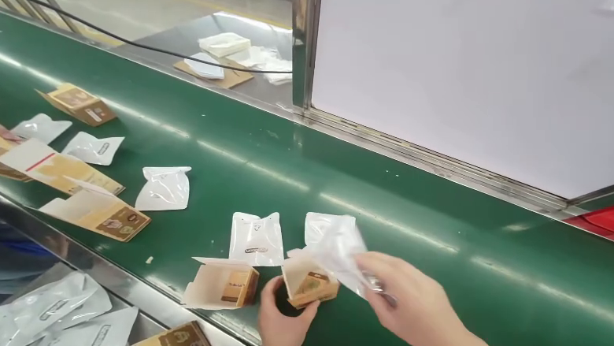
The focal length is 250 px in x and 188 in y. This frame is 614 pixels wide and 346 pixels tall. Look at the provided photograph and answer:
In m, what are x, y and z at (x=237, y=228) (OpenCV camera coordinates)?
(-0.139, 0.150, 0.492)

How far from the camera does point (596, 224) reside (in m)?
0.582

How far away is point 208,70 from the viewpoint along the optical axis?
839mm

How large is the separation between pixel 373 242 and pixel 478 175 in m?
0.381

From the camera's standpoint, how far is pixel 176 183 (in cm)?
57.7

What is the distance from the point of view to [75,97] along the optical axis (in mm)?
682

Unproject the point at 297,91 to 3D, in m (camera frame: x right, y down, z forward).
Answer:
(-0.025, -0.290, 0.702)

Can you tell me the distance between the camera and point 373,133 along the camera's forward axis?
73.2 cm

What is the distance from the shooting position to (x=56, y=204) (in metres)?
0.406

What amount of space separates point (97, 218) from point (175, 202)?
14.4cm

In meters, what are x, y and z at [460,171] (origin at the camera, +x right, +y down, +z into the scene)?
(0.407, -0.006, 0.650)

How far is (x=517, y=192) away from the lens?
24.04 inches

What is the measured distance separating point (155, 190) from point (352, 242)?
49.6cm

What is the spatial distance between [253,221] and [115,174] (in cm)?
39.8

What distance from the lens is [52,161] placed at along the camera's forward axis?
1.403 feet

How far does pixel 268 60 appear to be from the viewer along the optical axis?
981mm
